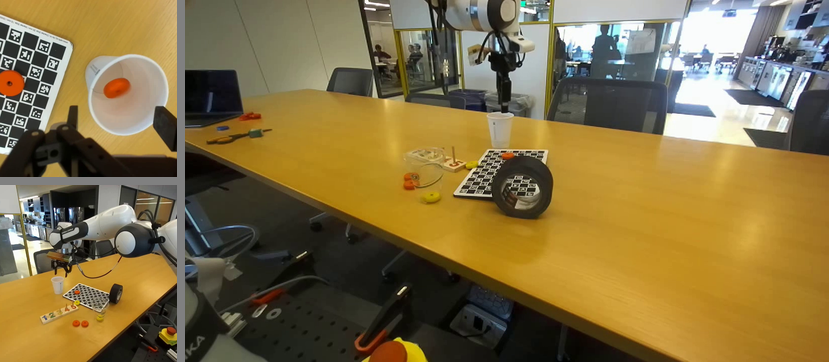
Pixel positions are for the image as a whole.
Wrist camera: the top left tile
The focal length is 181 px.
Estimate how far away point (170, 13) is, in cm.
27.5
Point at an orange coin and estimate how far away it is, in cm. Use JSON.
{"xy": [116, 88], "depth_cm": 27.4}
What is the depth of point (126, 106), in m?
0.25
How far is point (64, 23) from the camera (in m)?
0.26
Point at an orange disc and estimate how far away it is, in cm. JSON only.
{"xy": [13, 80], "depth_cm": 25.1}
